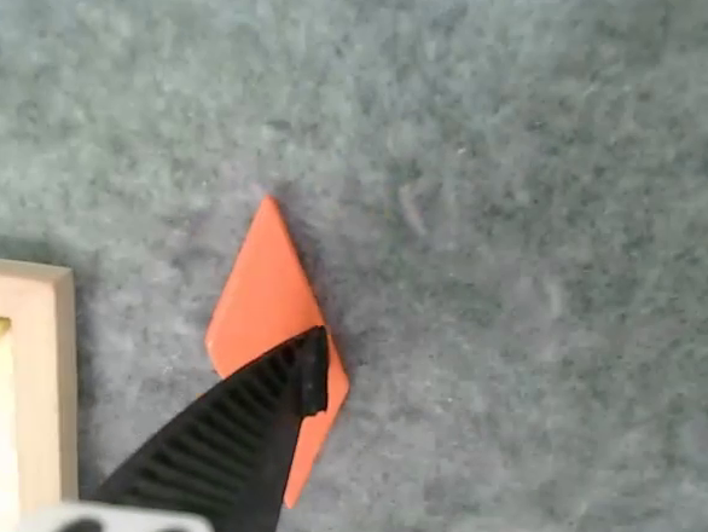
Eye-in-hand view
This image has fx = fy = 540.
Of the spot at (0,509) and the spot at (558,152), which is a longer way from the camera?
the spot at (0,509)

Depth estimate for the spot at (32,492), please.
~13.1 cm

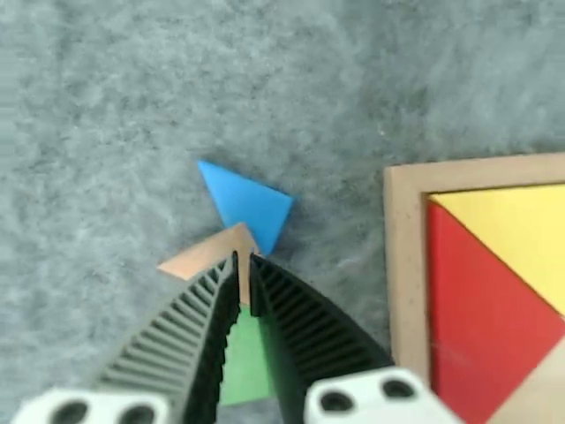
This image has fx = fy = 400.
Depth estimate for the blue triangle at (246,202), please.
~13.3 cm

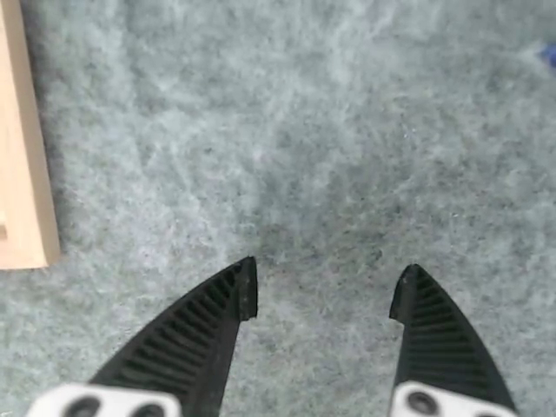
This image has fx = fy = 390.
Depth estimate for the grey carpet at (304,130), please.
~11.8 cm

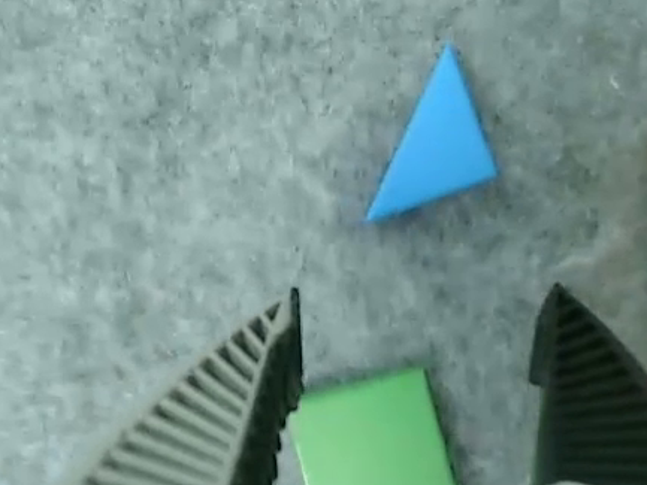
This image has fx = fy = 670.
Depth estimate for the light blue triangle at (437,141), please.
~15.9 cm

